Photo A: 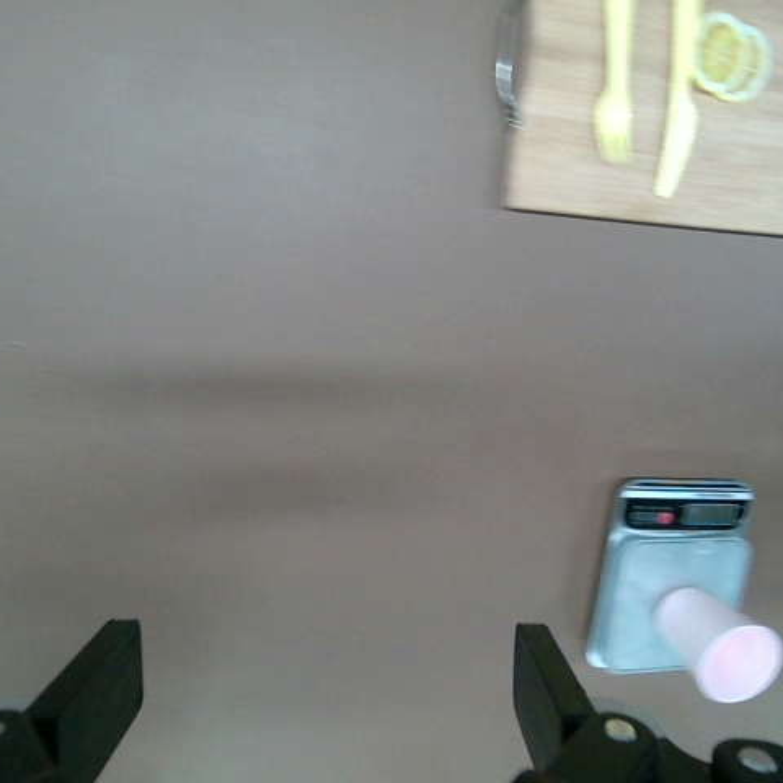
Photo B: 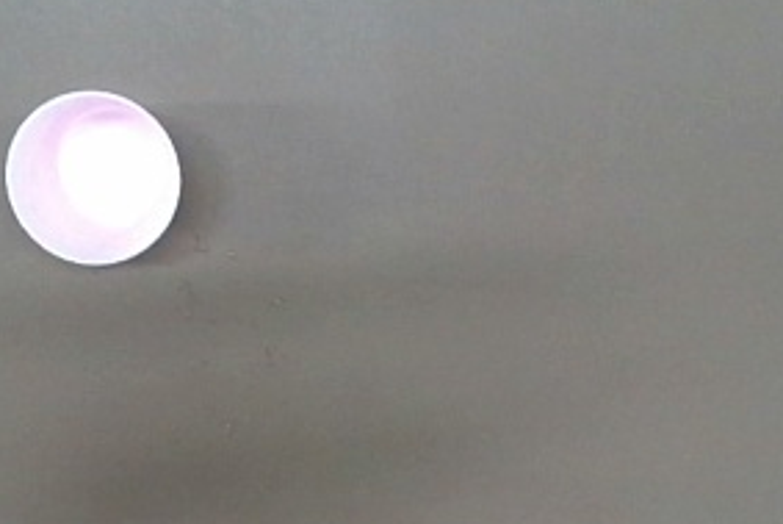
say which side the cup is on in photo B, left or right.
left

